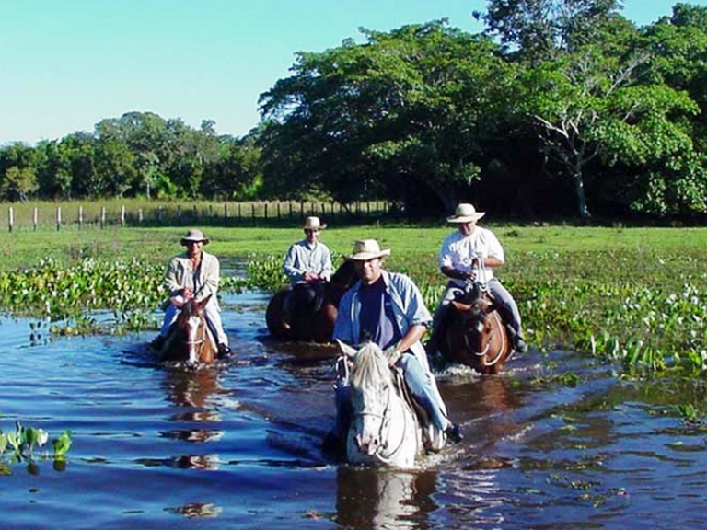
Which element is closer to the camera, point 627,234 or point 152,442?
point 152,442

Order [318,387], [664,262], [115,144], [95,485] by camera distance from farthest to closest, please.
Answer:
[115,144] > [664,262] > [318,387] > [95,485]

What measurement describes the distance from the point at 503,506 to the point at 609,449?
5.52 ft

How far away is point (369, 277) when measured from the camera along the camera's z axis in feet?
26.4

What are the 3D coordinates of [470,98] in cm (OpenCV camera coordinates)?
(462, -654, 4166)

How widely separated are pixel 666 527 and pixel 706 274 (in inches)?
502

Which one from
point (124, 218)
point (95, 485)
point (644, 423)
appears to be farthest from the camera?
point (124, 218)

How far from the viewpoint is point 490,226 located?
36531 mm

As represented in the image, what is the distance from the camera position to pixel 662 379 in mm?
10648

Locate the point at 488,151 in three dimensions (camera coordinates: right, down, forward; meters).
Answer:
(5.54, -4.67, 43.50)

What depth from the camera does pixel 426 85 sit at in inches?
1673

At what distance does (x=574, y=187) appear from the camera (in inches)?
1658

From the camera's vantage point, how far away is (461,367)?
36.2 feet

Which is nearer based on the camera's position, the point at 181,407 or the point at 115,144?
the point at 181,407

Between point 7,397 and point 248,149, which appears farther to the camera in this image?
point 248,149

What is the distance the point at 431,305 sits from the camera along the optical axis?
15180 millimetres

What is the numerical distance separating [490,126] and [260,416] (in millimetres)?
31923

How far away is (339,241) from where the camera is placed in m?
31.2

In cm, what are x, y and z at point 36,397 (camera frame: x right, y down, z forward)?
(-313, 131, 1046)

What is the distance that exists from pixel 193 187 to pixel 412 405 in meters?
62.0

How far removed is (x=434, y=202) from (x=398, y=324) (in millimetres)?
38736

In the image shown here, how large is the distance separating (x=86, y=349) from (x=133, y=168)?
53426mm

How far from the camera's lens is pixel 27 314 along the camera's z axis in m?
16.7
